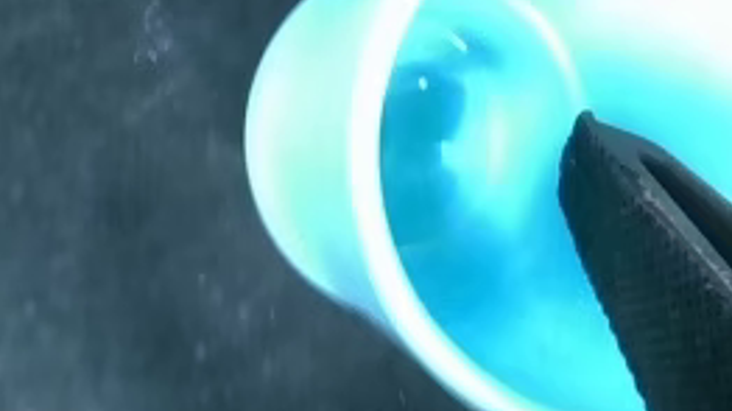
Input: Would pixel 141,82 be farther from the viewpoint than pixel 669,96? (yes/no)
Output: Yes.
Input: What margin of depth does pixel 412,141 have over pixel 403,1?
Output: 89 mm.
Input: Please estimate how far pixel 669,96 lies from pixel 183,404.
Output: 114 mm.
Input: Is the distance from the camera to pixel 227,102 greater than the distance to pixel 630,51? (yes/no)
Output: Yes.
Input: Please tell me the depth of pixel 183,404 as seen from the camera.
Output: 198 mm.
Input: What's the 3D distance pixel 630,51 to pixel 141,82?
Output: 93 mm.
